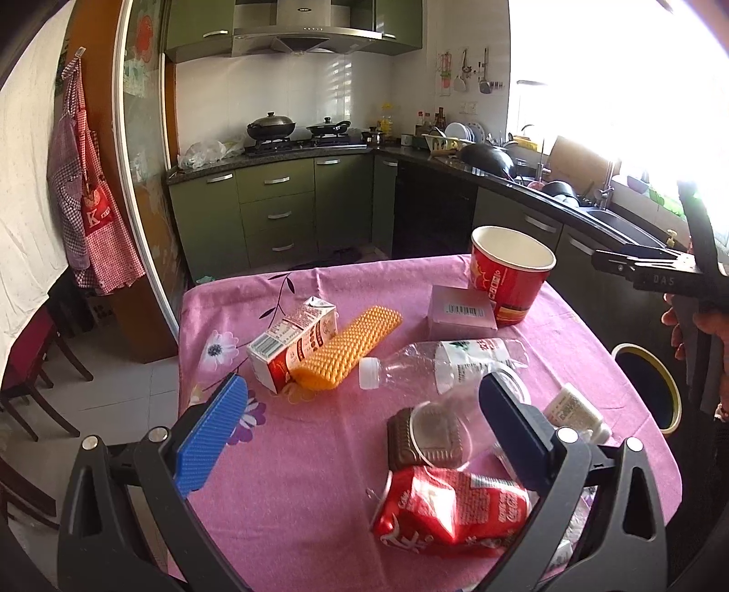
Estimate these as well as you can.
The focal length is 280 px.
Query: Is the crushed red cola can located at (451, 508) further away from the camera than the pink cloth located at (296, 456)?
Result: No
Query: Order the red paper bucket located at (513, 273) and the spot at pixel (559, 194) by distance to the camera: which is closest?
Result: The red paper bucket located at (513, 273)
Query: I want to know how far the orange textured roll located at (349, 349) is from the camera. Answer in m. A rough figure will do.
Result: 0.28m
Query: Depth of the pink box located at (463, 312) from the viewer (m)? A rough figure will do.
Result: 0.31m
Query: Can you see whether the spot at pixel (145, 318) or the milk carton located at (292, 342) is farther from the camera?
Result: The spot at pixel (145, 318)
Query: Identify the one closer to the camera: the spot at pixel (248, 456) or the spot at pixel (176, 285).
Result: The spot at pixel (248, 456)
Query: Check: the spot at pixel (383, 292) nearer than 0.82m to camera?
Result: Yes
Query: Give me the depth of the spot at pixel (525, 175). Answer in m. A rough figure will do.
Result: 1.15m
